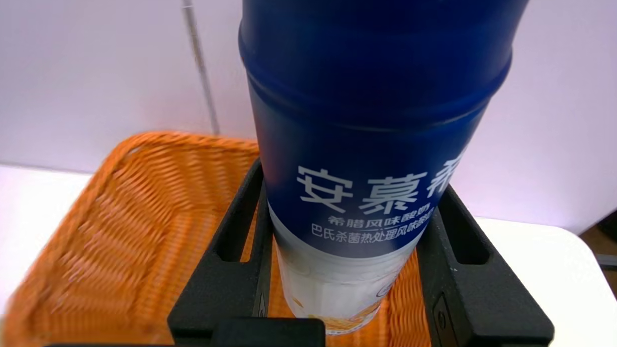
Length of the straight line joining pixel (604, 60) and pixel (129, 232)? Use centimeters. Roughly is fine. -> About 39 centimeters.
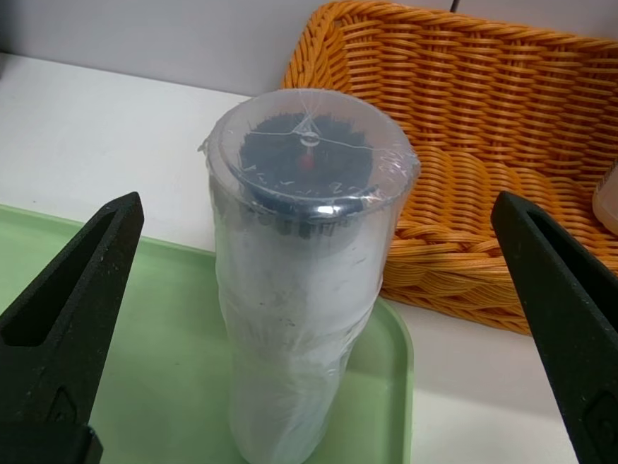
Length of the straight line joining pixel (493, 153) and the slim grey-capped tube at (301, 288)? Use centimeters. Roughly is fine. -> About 27 centimeters.
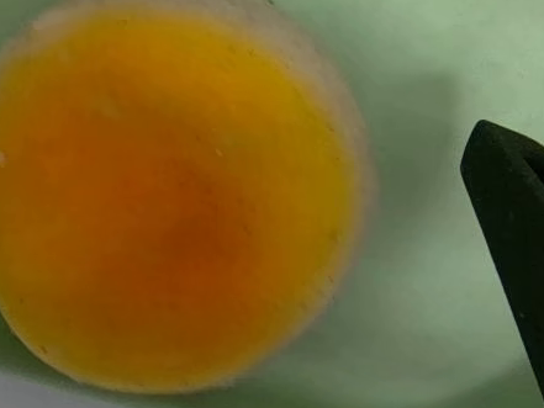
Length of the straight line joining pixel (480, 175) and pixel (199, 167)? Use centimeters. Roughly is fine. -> About 5 centimeters.
